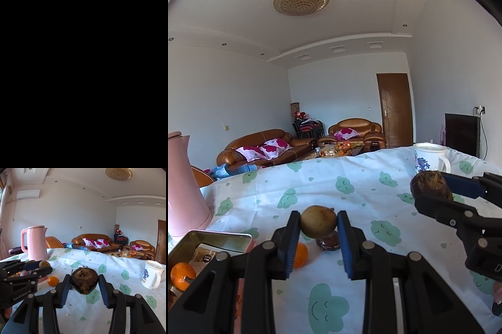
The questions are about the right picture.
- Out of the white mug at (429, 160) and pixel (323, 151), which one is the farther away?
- Pixel (323, 151) is the farther one.
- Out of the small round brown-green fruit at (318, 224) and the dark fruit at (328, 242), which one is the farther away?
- The dark fruit is the farther one.
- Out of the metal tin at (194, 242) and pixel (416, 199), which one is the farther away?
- The metal tin at (194, 242) is the farther one.
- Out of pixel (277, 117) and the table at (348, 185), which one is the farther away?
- Pixel (277, 117) is the farther one.
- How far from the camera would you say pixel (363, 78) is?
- I'd say 3.810 meters.
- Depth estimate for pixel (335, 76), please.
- About 3.942 meters from the camera.
